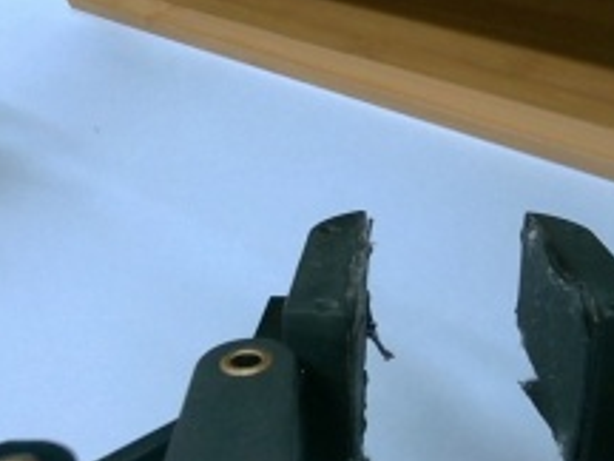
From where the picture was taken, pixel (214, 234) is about 26.7 centimeters away.
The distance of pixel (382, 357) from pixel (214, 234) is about 9.4 centimeters.
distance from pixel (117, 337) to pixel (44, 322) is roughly 3.4 centimeters
